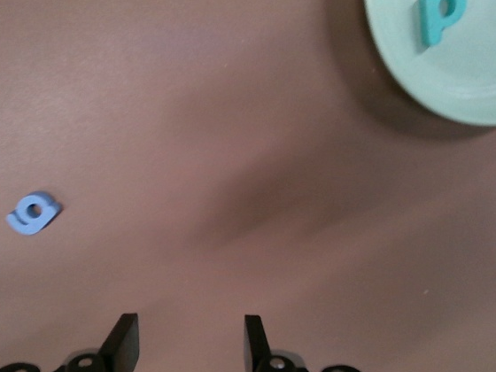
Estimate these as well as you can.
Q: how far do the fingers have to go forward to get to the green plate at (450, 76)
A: Around 7.9 cm to go.
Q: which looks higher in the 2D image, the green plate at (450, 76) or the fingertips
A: The green plate at (450, 76) is higher in the 2D image.
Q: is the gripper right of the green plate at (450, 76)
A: No
